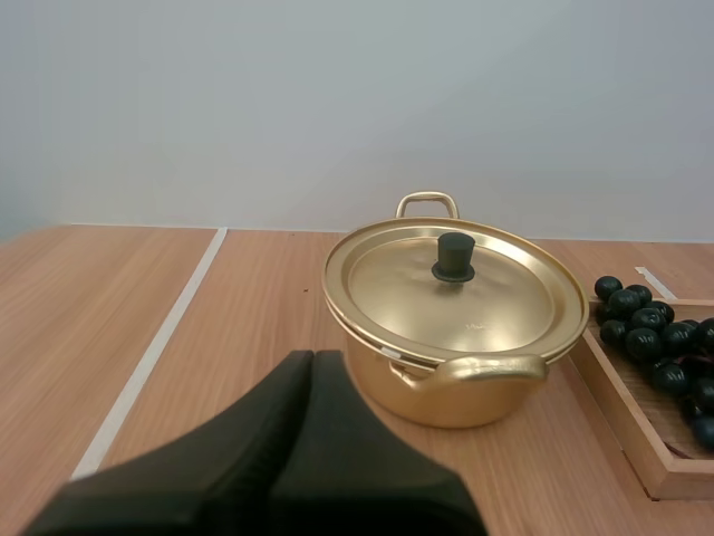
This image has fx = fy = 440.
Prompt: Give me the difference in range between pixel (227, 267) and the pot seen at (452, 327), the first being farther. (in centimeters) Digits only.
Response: 18.0

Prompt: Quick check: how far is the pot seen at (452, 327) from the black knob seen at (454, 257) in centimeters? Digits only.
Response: 4.7

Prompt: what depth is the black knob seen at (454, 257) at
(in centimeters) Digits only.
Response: 27.0

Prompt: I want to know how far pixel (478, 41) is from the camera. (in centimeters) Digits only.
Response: 39.3

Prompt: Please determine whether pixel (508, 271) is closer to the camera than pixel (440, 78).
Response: Yep.

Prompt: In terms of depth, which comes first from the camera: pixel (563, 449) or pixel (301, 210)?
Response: pixel (563, 449)

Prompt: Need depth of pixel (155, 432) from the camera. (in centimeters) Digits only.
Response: 26.1

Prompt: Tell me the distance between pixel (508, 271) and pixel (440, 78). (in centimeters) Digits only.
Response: 21.6

